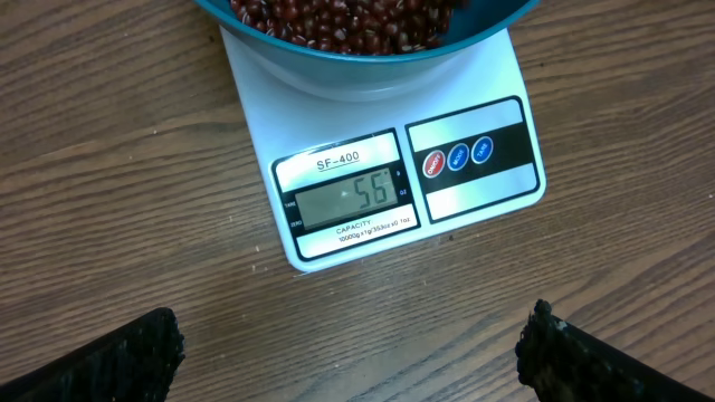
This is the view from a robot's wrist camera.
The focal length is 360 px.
Query: Relative move from jaws to the white scale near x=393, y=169?
Result: Roughly 2.0 cm right, 0.1 cm up and 11.3 cm forward.
Query: How far must the end effector move forward until its tips are level with the display near x=359, y=194?
Result: Estimated 10.6 cm.
Query: How far do I shift left or right to line up with the display near x=359, y=194?
Result: My estimate is 0.1 cm right.
